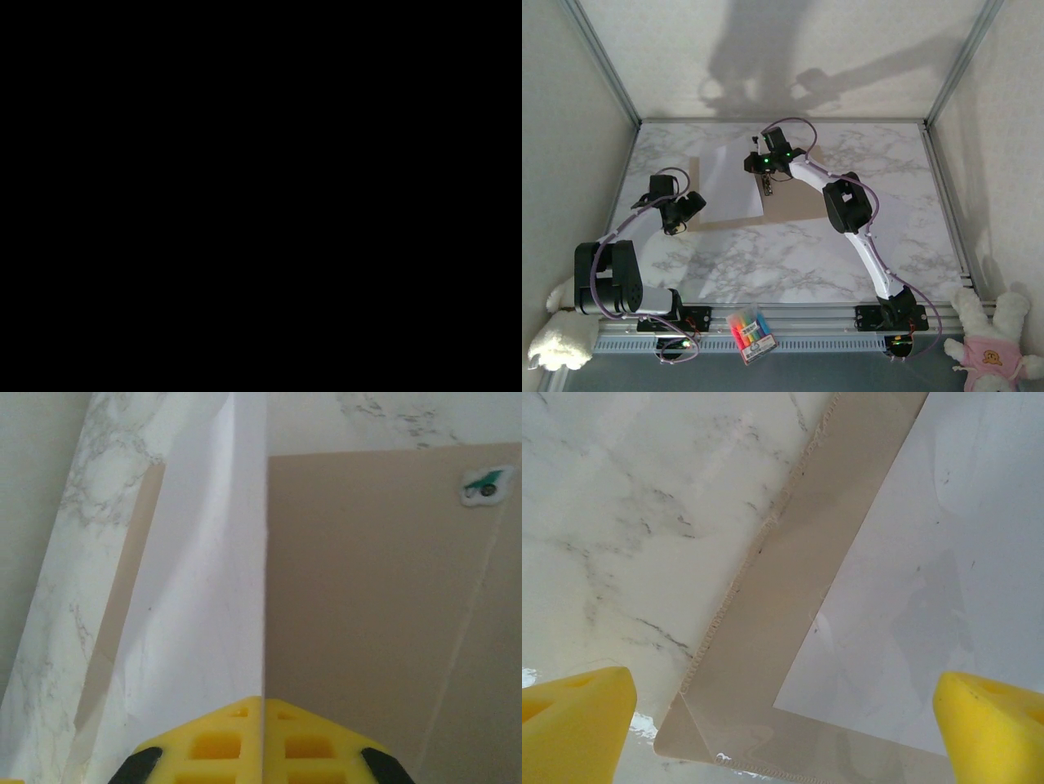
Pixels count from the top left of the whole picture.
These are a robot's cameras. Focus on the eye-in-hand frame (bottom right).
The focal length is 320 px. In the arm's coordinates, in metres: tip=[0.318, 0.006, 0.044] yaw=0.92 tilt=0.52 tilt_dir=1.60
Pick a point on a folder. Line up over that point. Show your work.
Folder: pixel (766, 621)
Spot straight below the gripper: (751, 646)
Offset right in the image ≈ 0.006 m
Offset up in the image ≈ 0.010 m
Image right, in the arm's axes = (cos(yaw), sin(yaw)) = (cos(0.92), sin(0.92)) = (0.606, 0.796)
Image up, in the arm's axes = (-sin(yaw), cos(yaw)) = (-0.796, 0.606)
Move = offset right × image right + offset up × image up = 0.006 × (0.606, 0.796) + 0.010 × (-0.796, 0.606) = (-0.004, 0.011) m
Goal = tip + move = (0.318, 0.006) + (-0.004, 0.011) = (0.314, 0.017) m
Distance to move = √((-0.004)² + 0.011²) = 0.012 m
Lined up already (within 0.02 m)? 0.012 < 0.02, so yes
